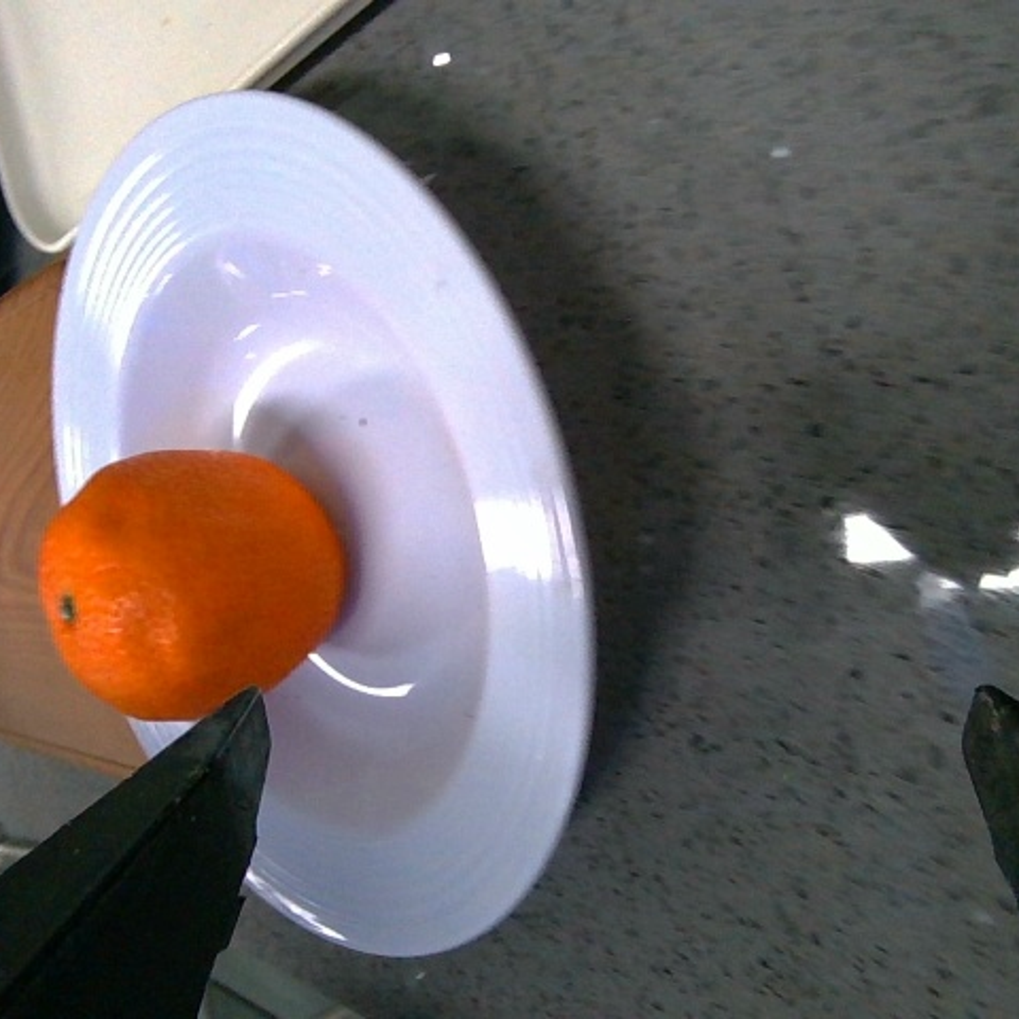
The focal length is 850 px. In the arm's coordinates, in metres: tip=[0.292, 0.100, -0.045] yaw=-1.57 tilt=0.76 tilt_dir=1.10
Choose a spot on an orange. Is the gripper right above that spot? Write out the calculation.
Orange: pixel (192, 572)
Where the gripper would land: (830, 582)
Offset right in the picture ~ -0.126 m
Offset up in the picture ~ -0.010 m
Picture right, in the arm's axes = (cos(yaw), sin(yaw)) = (cos(-1.57), sin(-1.57)) = (0.001, -1.000)
Picture up, in the arm's axes = (-sin(yaw), cos(yaw)) = (1.000, 0.001)
Move = offset right * picture right + offset up * picture up = -0.126 * (0.001, -1.000) + (-0.010) * (1.000, 0.001) = (-0.010, 0.126) m
New position = tip + move = (0.292, 0.100) + (-0.010, 0.126) = (0.282, 0.226) m
Distance to move = sqrt((-0.010)**2 + 0.126**2) = 0.126 m
Lined up (within 0.02 m)? 0.126 >= 0.02, so no
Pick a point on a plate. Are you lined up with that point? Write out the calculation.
Plate: pixel (277, 298)
Where the gripper would land: (830, 582)
Offset right in the picture ~ -0.143 m
Offset up in the picture ~ 0.053 m
Picture right, in the arm's axes = (cos(yaw), sin(yaw)) = (cos(-1.57), sin(-1.57)) = (0.001, -1.000)
Picture up, in the arm's axes = (-sin(yaw), cos(yaw)) = (1.000, 0.001)
Move = offset right * picture right + offset up * picture up = -0.143 * (0.001, -1.000) + 0.053 * (1.000, 0.001) = (0.053, 0.143) m
New position = tip + move = (0.292, 0.100) + (0.053, 0.143) = (0.345, 0.243) m
Distance to move = sqrt(0.053**2 + 0.143**2) = 0.153 m
Lined up (within 0.02 m)? 0.153 >= 0.02, so no
